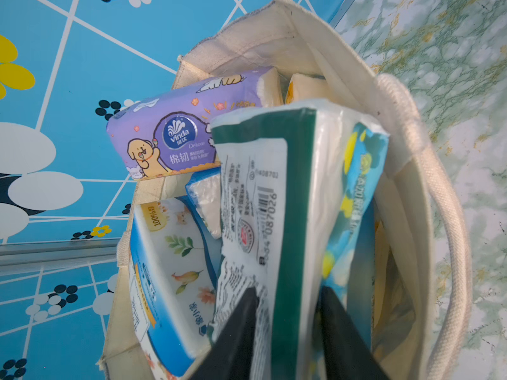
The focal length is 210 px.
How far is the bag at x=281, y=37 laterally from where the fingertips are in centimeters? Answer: Left by 0.2 centimeters.
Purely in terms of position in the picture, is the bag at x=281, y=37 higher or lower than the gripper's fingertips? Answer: Higher.
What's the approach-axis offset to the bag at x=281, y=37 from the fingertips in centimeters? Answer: 12.0 centimeters.
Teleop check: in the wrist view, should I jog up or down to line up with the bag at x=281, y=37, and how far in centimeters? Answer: Up by 10.4 centimeters.
